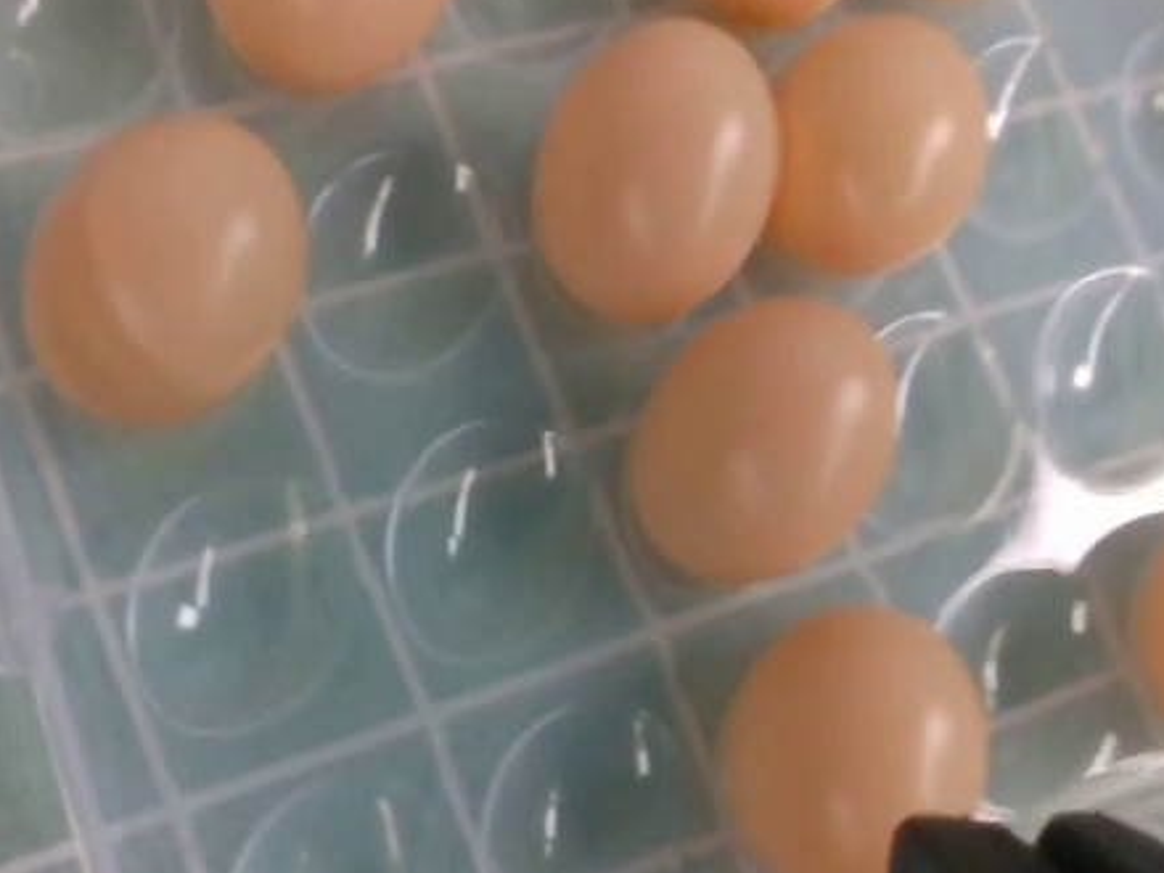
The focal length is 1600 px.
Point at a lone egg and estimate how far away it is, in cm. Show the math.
Position in the image: (160, 268)
Opposite edges: (63, 397), (267, 147)
Apparent span = sqrt((267 - 63)**2 + (397 - 147)**2) = 323 px
Actual span ~ 5.4 cm
Distance from the camera = focal length * actual span / apparent span = 1600 * 5.4 / 323 = 26.7 cm
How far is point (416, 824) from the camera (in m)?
0.287
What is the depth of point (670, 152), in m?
0.280
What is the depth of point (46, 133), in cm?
29.6
